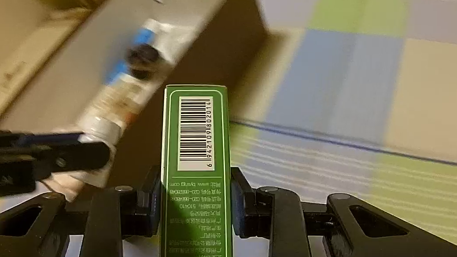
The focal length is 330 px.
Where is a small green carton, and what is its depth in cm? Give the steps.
Location: (196, 223)
Edges: (161, 175), (230, 175)
Size in pixels = 230 - 161 = 69 px
Actual size: about 2.6 cm
Depth = focal length * actual size / size in pixels = 330 * 2.6 / 69 = 12.4 cm
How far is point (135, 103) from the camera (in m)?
0.480
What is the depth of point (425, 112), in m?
0.295
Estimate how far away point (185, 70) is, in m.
0.338
